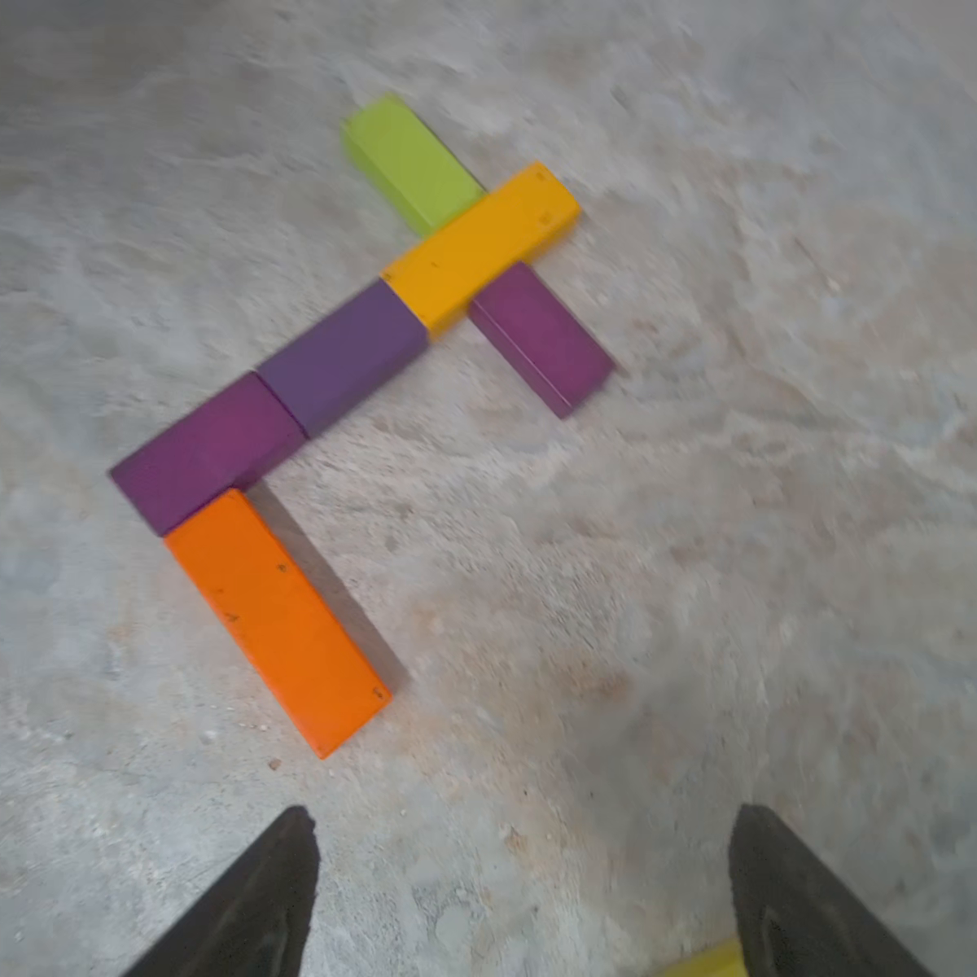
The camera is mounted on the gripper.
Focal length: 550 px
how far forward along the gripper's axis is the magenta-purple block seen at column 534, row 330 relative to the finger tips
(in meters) 0.182 m
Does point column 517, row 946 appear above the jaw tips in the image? No
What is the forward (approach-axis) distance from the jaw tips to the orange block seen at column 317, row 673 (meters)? 0.083 m
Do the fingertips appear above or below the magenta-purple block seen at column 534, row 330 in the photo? Below
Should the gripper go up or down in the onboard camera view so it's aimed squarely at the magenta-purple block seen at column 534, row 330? Up
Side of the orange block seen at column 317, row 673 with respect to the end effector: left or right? Left
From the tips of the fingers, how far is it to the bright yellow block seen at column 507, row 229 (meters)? 0.228 m
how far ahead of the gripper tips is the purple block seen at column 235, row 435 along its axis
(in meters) 0.132 m
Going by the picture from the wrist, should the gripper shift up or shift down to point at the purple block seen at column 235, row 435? Up
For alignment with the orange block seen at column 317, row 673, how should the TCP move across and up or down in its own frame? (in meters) Left by 0.072 m; down by 0.041 m
